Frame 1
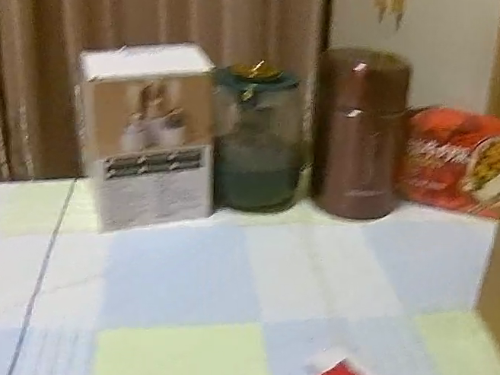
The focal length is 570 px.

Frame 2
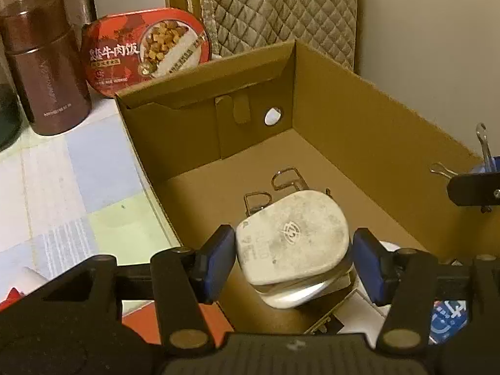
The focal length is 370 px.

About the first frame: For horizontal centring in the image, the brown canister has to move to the left.
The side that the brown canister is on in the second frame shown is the left.
